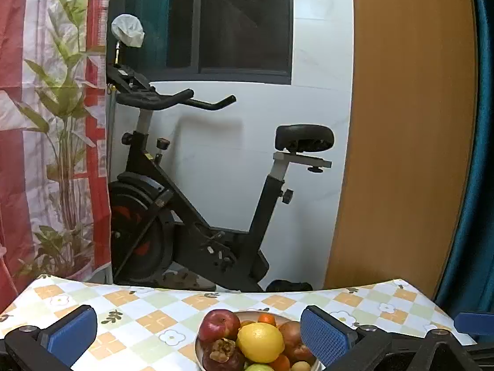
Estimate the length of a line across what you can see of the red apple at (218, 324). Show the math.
Physical size: about 5.8 cm
Edge pixels: (199, 327), (240, 322)
Apparent size = sqrt((240 - 199)^2 + (327 - 322)^2) = 41 px
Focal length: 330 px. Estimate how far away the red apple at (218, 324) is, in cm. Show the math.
Depth = focal length * physical size / apparent size = 330 * 5.8 / 41 = 46.7 cm
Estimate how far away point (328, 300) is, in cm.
59.7
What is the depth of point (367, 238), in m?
0.675
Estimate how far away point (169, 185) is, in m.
1.217
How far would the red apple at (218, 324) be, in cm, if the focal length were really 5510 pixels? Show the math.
Depth = focal length * physical size / apparent size = 5510 * 5.8 / 41 = 779.5 cm
